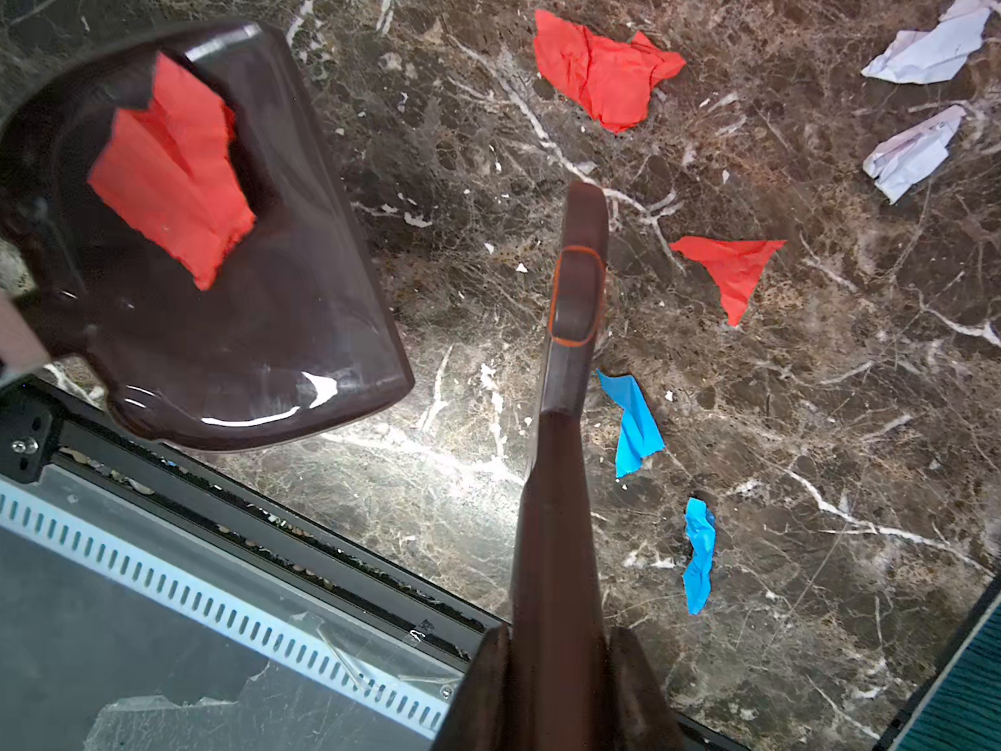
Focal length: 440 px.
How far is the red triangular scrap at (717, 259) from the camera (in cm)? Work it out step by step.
True size ~ 6.7 cm
Edge pixels: (681, 238), (756, 282)
Size in the image = sqrt((756 - 681)**2 + (282 - 238)**2) = 87 px
Distance from the camera = focal length * true size / size in the image = 440 * 6.7 / 87 = 33.9 cm
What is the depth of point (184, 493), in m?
0.368
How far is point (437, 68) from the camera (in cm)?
31.5
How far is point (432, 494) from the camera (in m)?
0.365
